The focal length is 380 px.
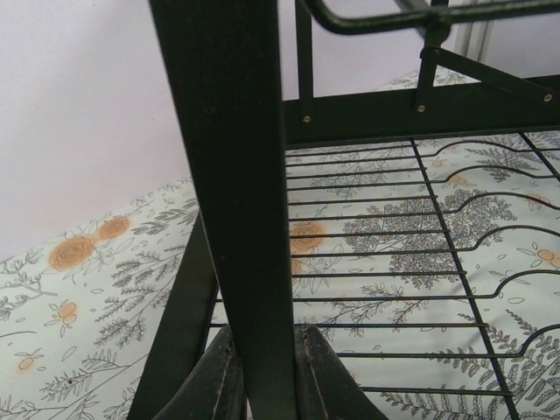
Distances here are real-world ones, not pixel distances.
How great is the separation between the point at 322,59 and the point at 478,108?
0.581 feet

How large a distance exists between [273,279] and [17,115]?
30.0 cm

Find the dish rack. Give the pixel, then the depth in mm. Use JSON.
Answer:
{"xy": [230, 175], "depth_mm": 53}

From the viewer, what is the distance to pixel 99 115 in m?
0.308

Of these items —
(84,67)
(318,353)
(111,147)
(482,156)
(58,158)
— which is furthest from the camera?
(482,156)

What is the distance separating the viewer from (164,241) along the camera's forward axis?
1.036 ft

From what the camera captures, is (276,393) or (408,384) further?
(408,384)

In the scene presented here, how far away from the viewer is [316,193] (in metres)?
0.340

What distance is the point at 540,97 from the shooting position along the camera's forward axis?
0.308m

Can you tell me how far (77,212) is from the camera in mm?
339

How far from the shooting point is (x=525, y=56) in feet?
1.575

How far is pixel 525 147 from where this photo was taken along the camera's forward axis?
1.164ft

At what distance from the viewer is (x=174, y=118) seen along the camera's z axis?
34.9 centimetres

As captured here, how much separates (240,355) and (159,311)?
207mm

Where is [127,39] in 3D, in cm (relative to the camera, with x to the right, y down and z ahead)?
(-12.1, -13.5, 29.2)

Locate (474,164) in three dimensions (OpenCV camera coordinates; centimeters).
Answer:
(17.3, -4.0, 34.4)

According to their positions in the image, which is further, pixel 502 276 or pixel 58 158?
pixel 58 158

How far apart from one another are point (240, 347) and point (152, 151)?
0.311 m
